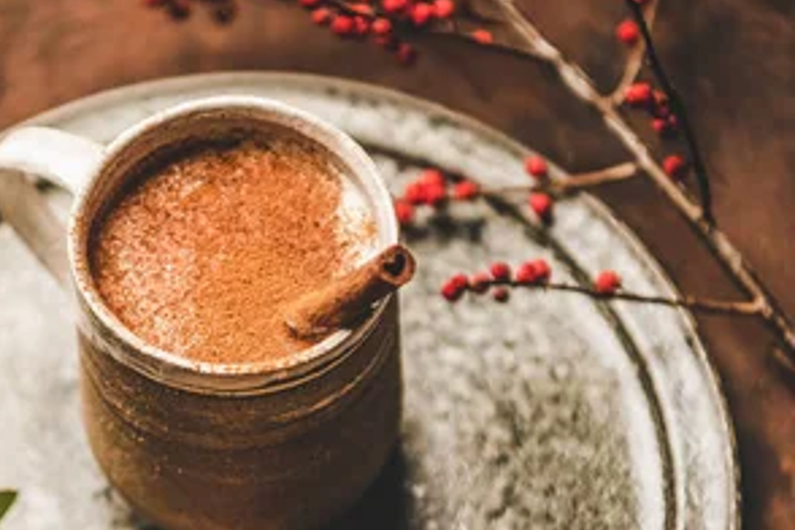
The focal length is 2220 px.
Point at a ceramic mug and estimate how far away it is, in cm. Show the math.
Location: (198, 406)
Endpoints: (63, 131), (317, 525)
Size in pixels = √((317 - 63)² + (525 - 131)²) = 469 px
Physical size ≈ 11.7 cm
Depth = focal length · physical size / size in pixels = 2220 · 11.7 / 469 = 55.4 cm
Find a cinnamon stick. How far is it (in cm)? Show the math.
Location: (352, 293)
Endpoints: (290, 331), (415, 258)
Size in pixels = √((415 - 290)² + (331 - 258)²) = 145 px
Physical size ≈ 3.4 cm
Depth = focal length · physical size / size in pixels = 2220 · 3.4 / 145 = 52.1 cm
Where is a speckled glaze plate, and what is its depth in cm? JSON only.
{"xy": [466, 504], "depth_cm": 61.2}
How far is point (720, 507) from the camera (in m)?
0.603
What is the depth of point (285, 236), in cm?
55.7
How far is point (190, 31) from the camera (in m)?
0.719
